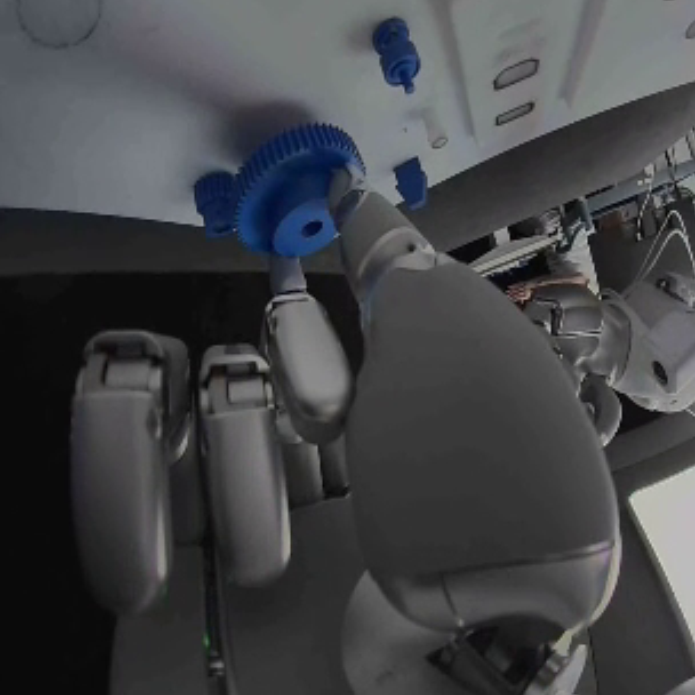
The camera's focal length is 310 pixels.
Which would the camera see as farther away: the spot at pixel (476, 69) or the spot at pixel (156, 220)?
The spot at pixel (156, 220).
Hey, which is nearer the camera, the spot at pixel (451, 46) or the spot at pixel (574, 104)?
The spot at pixel (451, 46).
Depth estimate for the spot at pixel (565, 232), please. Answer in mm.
1196 millimeters.
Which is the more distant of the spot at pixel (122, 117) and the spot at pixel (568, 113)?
The spot at pixel (568, 113).
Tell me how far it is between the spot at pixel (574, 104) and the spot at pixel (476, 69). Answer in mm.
103 millimeters.
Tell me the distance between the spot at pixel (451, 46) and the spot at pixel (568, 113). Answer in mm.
133 millimeters.
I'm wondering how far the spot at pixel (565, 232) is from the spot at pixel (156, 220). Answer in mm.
1601 millimeters.
